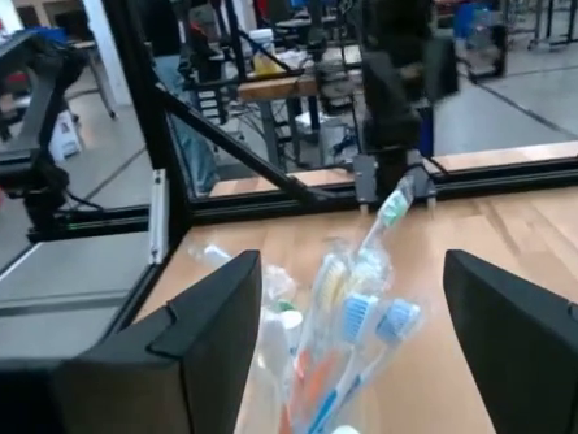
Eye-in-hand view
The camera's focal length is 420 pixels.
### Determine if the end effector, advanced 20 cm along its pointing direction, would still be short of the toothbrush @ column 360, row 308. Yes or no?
no

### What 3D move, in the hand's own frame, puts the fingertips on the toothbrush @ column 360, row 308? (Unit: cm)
right: 1.1, down: 7.8, forward: 9.2

